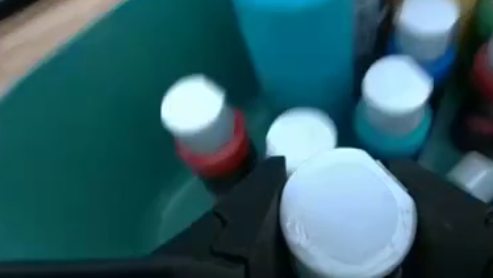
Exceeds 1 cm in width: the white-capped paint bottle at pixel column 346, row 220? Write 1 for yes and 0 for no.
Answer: 1
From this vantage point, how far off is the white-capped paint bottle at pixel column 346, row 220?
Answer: 8.2 cm.
